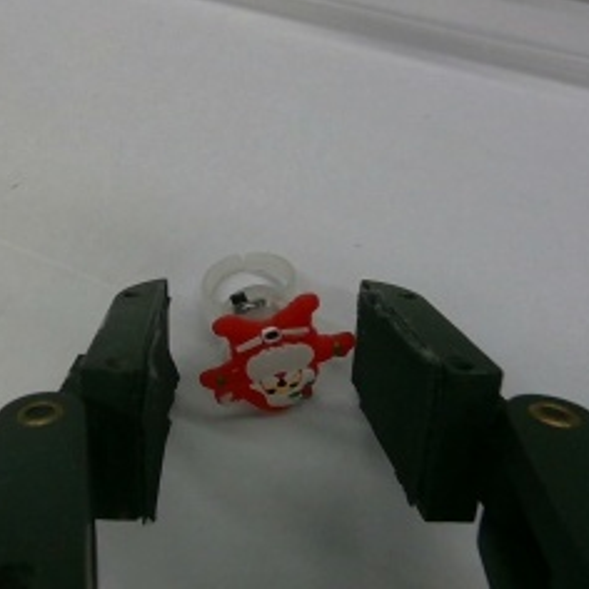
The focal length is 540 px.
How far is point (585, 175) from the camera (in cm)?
13.5
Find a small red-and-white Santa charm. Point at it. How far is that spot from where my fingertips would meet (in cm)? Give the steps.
Where the fingertips would meet: pixel (259, 320), depth ≈ 11.2 cm
Small red-and-white Santa charm: pixel (278, 345), depth ≈ 8.4 cm
Ahead = object depth − fingertip depth = 8.4 − 11.2 = -2.8 cm
Right of the fingertips ≈ 0.1 cm
Down from the fingertips ≈ 0.2 cm
Straight-line distance = √(ahead² + right² + down²) = √((-2.8)² + 0.1² + 0.2²) = 2.8 cm
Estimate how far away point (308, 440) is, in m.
0.10
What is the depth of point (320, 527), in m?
0.10
